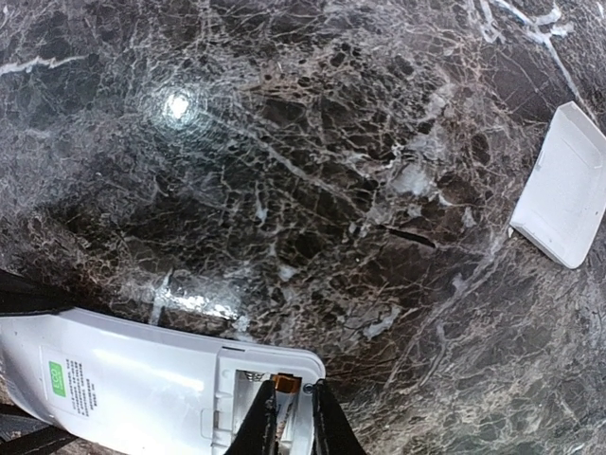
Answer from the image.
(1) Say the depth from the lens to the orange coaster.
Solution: Can't see any orange coaster
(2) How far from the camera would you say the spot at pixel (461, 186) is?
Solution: Approximately 100 mm
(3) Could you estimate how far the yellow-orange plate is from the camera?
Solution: Not in frame
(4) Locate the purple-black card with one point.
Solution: Not found
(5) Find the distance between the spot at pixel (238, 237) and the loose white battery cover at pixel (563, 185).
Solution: Approximately 121 mm
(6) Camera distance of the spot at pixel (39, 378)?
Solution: Approximately 93 mm
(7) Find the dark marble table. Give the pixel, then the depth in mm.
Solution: (312, 171), 103 mm
